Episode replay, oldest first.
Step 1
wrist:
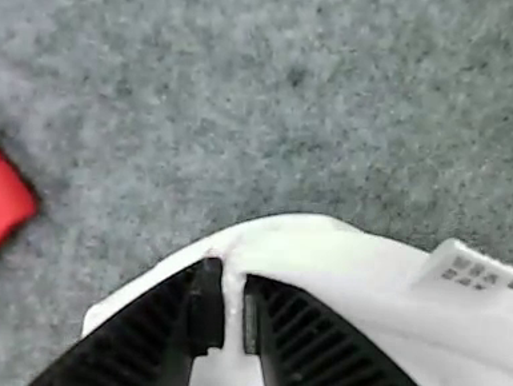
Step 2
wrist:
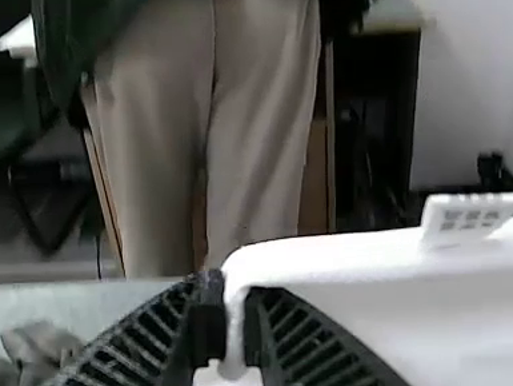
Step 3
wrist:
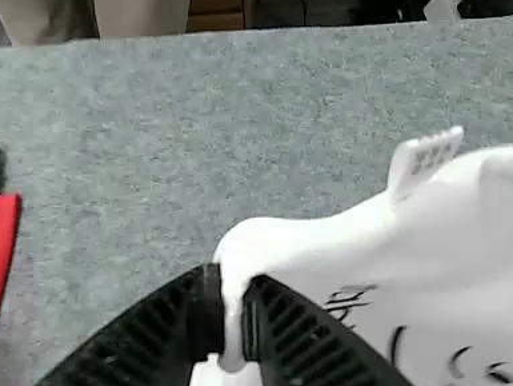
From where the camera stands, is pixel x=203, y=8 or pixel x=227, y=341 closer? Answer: Pixel x=227, y=341
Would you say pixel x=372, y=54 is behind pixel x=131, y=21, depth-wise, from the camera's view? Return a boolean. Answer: False
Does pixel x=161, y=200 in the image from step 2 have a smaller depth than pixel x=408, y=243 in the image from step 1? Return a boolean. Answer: False
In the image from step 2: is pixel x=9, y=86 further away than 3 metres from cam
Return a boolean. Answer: False
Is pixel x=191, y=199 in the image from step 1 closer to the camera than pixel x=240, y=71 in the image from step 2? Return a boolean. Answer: True
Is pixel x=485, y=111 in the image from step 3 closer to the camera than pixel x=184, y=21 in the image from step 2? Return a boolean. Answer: True
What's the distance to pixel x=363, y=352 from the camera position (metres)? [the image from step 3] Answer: 0.101 metres
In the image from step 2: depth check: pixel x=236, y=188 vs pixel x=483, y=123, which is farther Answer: Pixel x=483, y=123
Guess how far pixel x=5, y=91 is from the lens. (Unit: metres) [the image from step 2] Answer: 1.892 metres
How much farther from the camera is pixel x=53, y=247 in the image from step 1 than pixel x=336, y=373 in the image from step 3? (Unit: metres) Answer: 0.029 metres
